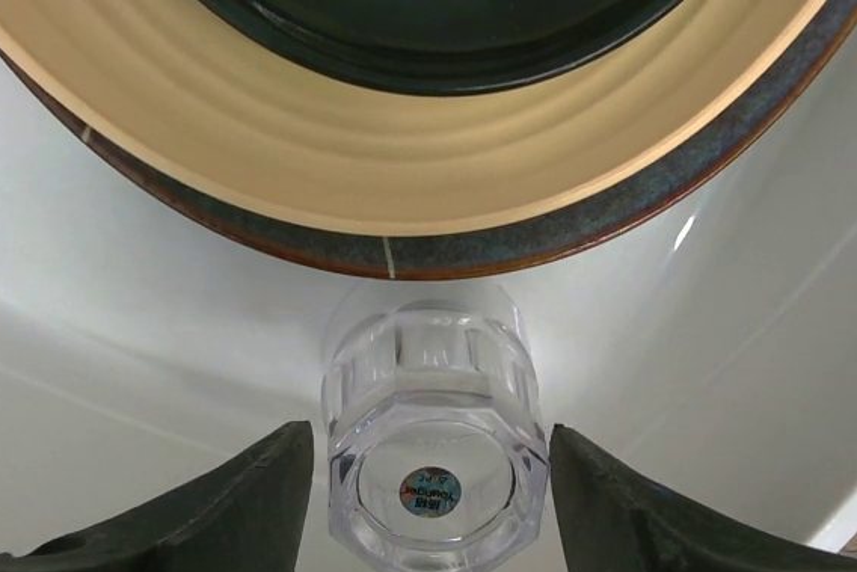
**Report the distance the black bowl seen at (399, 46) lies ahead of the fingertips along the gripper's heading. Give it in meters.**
0.046 m

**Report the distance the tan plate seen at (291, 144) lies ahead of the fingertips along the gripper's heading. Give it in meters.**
0.041 m

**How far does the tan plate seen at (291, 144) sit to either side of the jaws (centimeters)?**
Left 3.1 cm

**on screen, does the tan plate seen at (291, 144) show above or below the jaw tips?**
Above

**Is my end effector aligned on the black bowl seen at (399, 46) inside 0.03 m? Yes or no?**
No

